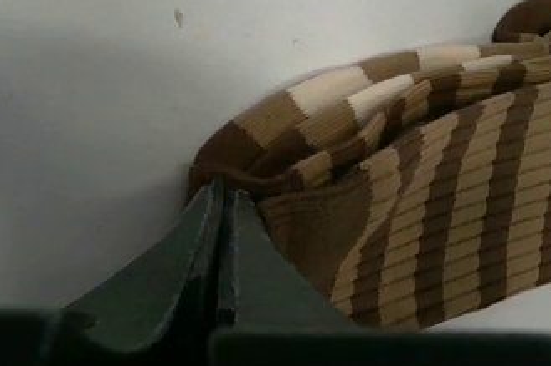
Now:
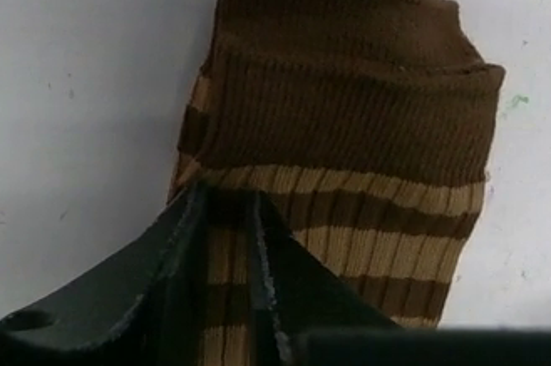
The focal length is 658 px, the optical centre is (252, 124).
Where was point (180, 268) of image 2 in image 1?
on the gripper
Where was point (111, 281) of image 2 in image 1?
on the gripper
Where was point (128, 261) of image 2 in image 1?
on the gripper
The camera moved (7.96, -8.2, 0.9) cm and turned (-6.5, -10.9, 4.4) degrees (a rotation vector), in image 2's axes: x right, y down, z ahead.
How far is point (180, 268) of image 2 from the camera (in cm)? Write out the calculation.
Match in image 1: it moves with the camera, so can't triangulate
Estimated depth ≈ 9.8 cm
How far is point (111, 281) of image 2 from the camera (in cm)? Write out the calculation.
Match in image 1: it moves with the camera, so can't triangulate
Estimated depth ≈ 8.9 cm
